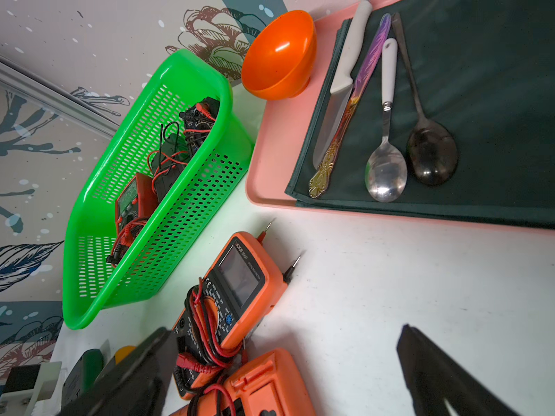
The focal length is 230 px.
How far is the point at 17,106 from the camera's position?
58.0 centimetres

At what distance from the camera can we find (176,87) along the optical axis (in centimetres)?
41.7

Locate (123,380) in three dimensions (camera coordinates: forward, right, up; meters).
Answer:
(0.072, -0.046, -0.048)

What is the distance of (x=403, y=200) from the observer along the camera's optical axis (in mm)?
209

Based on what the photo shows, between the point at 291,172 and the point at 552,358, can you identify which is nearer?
the point at 552,358

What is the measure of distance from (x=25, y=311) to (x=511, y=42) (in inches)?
37.71

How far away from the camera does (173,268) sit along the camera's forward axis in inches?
14.90

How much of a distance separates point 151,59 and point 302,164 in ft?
1.422

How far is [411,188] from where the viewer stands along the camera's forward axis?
20.8 centimetres

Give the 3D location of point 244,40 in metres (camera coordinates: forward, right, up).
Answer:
(0.416, -0.058, 0.280)

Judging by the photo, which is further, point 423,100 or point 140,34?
point 140,34

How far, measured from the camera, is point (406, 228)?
20.8 centimetres

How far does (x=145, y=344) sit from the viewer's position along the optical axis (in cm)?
8.5

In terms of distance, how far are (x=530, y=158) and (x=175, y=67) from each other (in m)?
0.458

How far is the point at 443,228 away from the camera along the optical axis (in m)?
0.191

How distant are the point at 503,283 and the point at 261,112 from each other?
1.121 feet

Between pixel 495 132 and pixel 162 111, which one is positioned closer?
pixel 495 132

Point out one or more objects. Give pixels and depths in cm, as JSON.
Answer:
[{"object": "green basket", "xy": [173, 231], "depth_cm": 31.9}]
